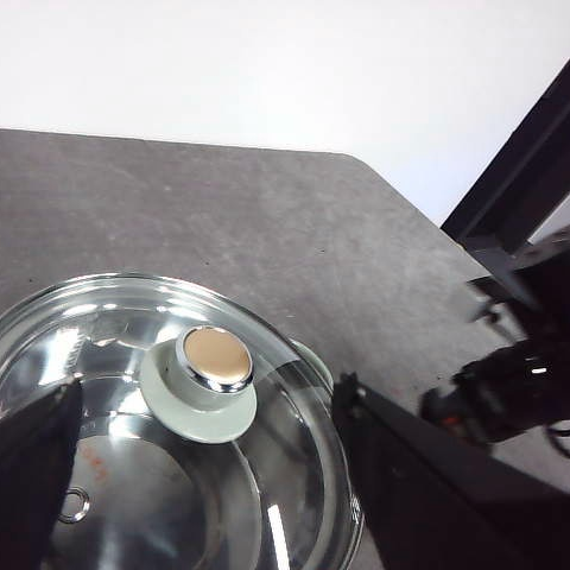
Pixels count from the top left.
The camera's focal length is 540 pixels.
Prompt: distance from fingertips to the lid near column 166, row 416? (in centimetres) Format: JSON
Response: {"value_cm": 14.9}

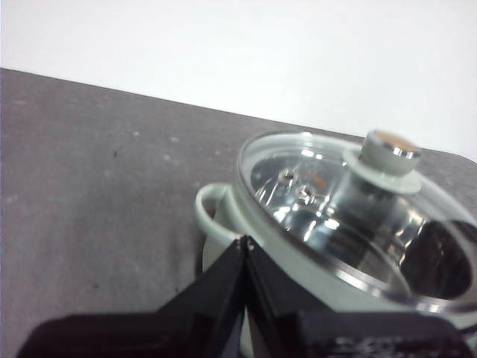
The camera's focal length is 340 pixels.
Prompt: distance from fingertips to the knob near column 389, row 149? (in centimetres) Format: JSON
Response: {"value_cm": 18.5}

